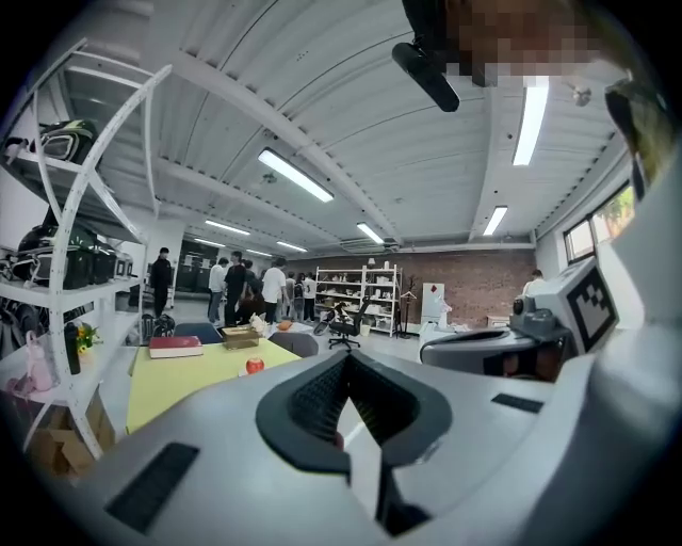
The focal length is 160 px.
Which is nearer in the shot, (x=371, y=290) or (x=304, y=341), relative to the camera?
(x=304, y=341)

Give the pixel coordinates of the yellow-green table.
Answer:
(193,385)

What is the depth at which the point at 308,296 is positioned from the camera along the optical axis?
477.9 centimetres

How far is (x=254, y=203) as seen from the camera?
2.954m

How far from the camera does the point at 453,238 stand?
13.091 feet

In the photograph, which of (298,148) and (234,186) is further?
(234,186)

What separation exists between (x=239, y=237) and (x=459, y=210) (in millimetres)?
6577

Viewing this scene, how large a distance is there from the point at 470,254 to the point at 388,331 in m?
3.171

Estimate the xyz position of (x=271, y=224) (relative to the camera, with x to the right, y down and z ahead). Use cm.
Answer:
(-206.2, -137.3, 435.8)

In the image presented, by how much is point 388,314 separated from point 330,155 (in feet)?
13.076

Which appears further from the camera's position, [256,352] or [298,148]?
[298,148]

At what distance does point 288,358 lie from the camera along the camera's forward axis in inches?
32.15

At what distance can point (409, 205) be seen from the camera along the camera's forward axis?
2892mm

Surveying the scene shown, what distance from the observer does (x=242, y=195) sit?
8.959 ft

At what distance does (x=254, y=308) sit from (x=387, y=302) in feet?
12.448

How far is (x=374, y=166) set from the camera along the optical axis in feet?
6.637

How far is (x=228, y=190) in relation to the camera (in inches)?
98.13

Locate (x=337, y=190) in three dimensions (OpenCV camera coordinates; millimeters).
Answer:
(-89, -1450, 2686)
